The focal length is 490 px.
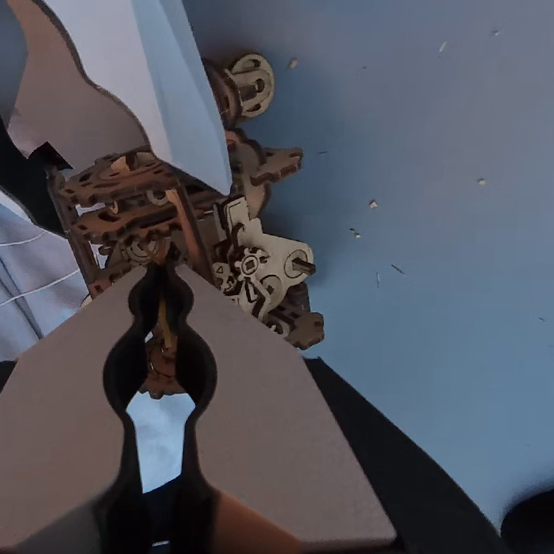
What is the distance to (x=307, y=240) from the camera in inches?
7.95

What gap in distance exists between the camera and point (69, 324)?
98mm

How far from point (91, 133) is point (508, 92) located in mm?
153

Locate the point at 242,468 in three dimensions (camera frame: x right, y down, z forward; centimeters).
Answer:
(-0.6, 2.9, 7.3)

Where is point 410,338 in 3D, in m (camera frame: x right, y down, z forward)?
(0.048, 0.025, 0.209)

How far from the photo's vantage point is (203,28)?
0.17m

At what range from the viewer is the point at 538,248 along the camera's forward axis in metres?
0.18

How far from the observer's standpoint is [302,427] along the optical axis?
8.3 cm

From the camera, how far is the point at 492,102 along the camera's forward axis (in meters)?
0.16

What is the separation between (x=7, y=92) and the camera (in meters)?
0.14

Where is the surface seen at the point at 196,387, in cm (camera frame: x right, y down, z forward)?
(-1.8, 2.4, 10.4)

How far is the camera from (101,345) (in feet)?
0.31

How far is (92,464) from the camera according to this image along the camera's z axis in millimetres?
69
